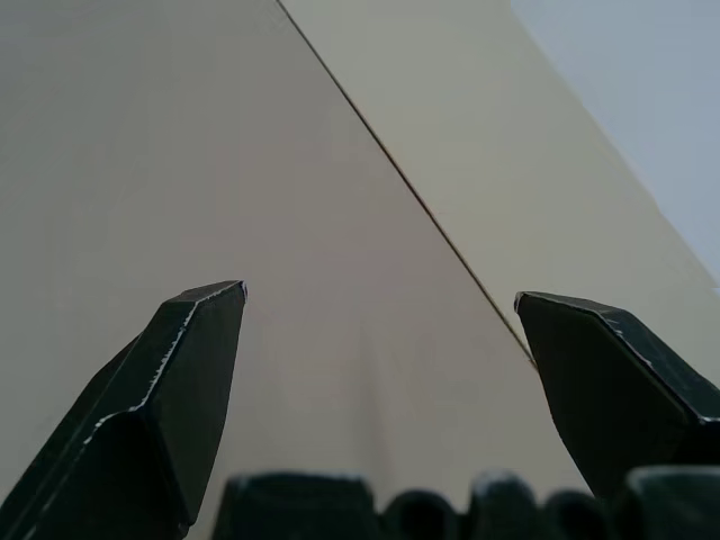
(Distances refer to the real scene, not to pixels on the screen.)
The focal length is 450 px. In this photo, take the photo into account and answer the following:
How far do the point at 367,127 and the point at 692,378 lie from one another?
23.6 cm

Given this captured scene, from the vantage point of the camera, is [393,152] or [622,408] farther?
[393,152]

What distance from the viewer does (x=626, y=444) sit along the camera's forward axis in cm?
6.6

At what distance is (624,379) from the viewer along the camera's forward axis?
0.065 metres

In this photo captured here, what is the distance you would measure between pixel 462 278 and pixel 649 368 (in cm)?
18.8

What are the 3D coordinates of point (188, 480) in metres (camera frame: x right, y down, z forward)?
(-0.025, 0.032, 0.066)

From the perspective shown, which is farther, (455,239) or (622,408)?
(455,239)

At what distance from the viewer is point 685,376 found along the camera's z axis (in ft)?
0.200

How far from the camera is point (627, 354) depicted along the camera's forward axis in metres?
0.065

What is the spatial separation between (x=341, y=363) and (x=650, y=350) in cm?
13.3

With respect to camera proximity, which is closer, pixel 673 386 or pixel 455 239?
pixel 673 386

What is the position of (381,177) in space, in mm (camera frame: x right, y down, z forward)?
(16, -53, 255)

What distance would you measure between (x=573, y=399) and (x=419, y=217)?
18.5 cm

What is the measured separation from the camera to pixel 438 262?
24.5 centimetres

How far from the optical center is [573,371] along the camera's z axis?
7.8cm

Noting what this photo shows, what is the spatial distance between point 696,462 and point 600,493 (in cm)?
1.9

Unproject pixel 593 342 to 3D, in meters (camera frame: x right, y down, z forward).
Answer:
(0.039, 0.012, 0.072)

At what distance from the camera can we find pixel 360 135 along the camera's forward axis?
10.36 inches

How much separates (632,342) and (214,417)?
0.069 m

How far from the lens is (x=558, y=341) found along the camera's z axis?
8.3 cm

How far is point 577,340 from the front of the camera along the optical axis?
3.01 inches
